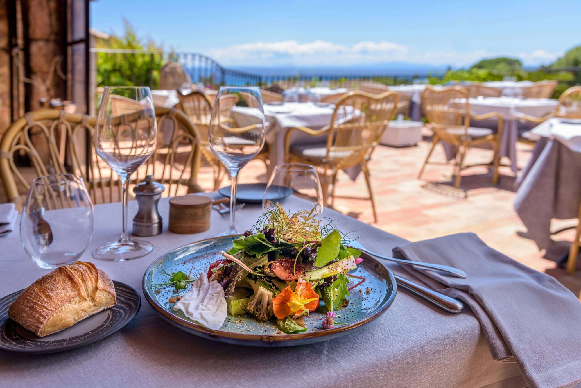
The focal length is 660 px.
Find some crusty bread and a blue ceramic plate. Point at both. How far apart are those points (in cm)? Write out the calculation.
Crusty bread: at (62, 298), depth ≈ 64.1 cm
Blue ceramic plate: at (252, 327), depth ≈ 64.1 cm
Gap in the image plane ≈ 18.5 cm
Depth gap = 64.1 - 64.1 = 0.0 cm
Total distance = √(gap in the image plane² + depth gap²) = √(18.5² + 0.0²) = 18.5 cm
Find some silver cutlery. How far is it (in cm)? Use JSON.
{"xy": [412, 263], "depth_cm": 81.9}
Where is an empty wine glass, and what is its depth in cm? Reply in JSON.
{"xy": [124, 153], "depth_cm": 83.6}
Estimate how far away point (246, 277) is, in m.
0.689
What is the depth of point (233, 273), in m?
0.698
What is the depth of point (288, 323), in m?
0.637
